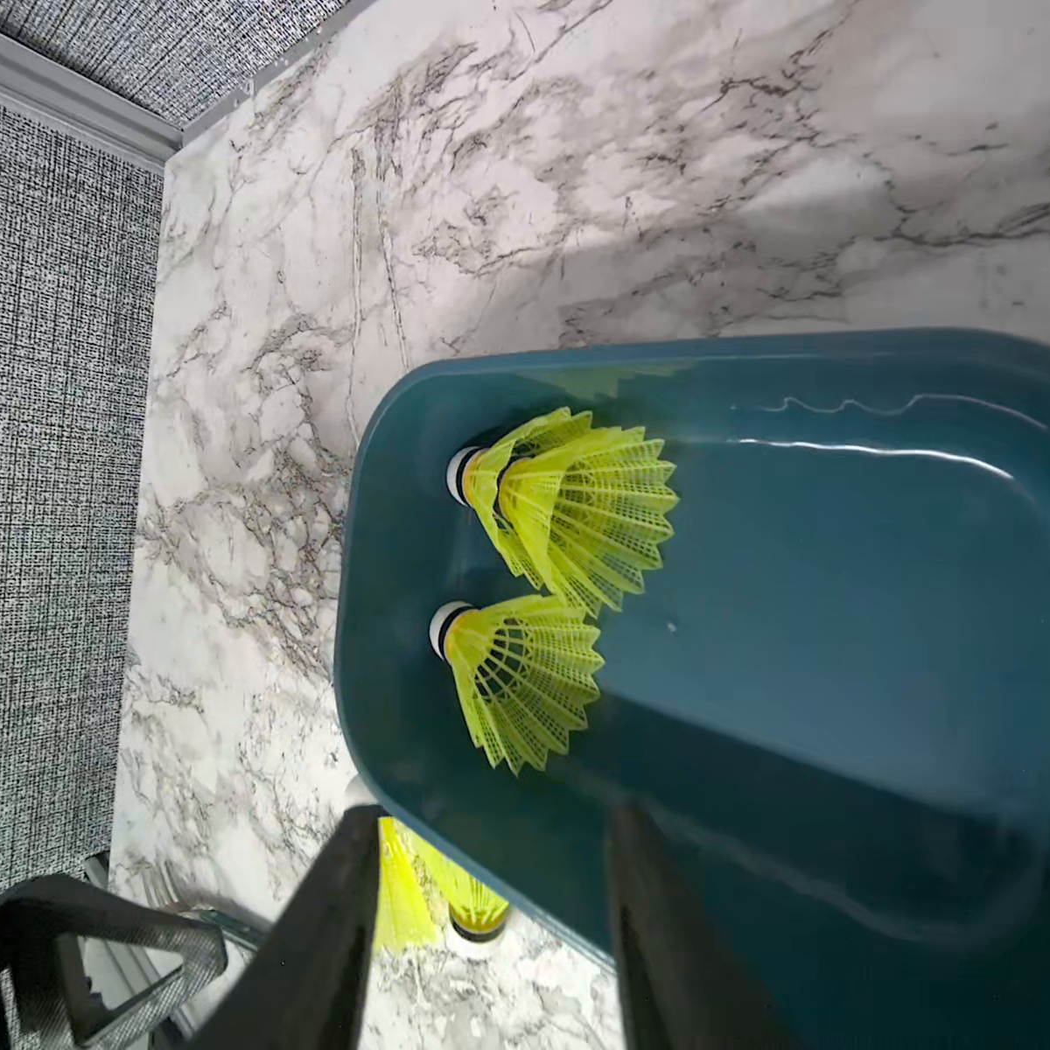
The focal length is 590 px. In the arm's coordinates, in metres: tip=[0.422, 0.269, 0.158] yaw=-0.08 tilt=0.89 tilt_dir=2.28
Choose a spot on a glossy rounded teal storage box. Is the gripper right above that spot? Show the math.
Glossy rounded teal storage box: pixel (920, 709)
Spot straight below the gripper: (761, 710)
Error right in the image ≈ 0.045 m
Error up in the image ≈ 0.007 m
Image right, in the arm's axes = (cos(yaw), sin(yaw)) = (cos(-0.08), sin(-0.08)) = (0.997, -0.080)
Image up, in the arm's axes = (-sin(yaw), cos(yaw)) = (0.080, 0.997)
Move = error right · image right + error up · image up = 0.045 · (0.997, -0.080) + 0.007 · (0.080, 0.997) = (0.045, 0.003) m
Target = tip + move = (0.422, 0.269) + (0.045, 0.003) = (0.467, 0.272) m
Distance to move = √(0.045² + 0.003²) = 0.045 m
Lined up (within 0.02 m)? 0.045 ≥ 0.02, so no
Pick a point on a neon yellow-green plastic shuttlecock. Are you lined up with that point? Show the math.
Neon yellow-green plastic shuttlecock: pixel (588, 497)
Spot straight below the gripper: (761, 710)
Error right in the image ≈ -0.052 m
Error up in the image ≈ 0.070 m
Image right, in the arm's axes = (cos(yaw), sin(yaw)) = (cos(-0.08), sin(-0.08)) = (0.997, -0.080)
Image up, in the arm's axes = (-sin(yaw), cos(yaw)) = (0.080, 0.997)
Move = error right · image right + error up · image up = -0.052 · (0.997, -0.080) + 0.070 · (0.080, 0.997) = (-0.046, 0.074) m
Target = tip + move = (0.422, 0.269) + (-0.046, 0.074) = (0.376, 0.343) m
Distance to move = √((-0.046)² + 0.074²) = 0.087 m
Lined up (within 0.02 m)? 0.087 ≥ 0.02, so no
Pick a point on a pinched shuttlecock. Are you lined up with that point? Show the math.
Pinched shuttlecock: pixel (518, 650)
Spot straight below the gripper: (761, 710)
Error right in the image ≈ -0.096 m
Error up in the image ≈ 0.012 m
Image right, in the arm's axes = (cos(yaw), sin(yaw)) = (cos(-0.08), sin(-0.08)) = (0.997, -0.080)
Image up, in the arm's axes = (-sin(yaw), cos(yaw)) = (0.080, 0.997)
Move = error right · image right + error up · image up = -0.096 · (0.997, -0.080) + 0.012 · (0.080, 0.997) = (-0.095, 0.020) m
Target = tip + move = (0.422, 0.269) + (-0.095, 0.020) = (0.327, 0.289) m
Distance to move = √((-0.095)² + 0.020²) = 0.097 m
Lined up (within 0.02 m)? 0.097 ≥ 0.02, so no
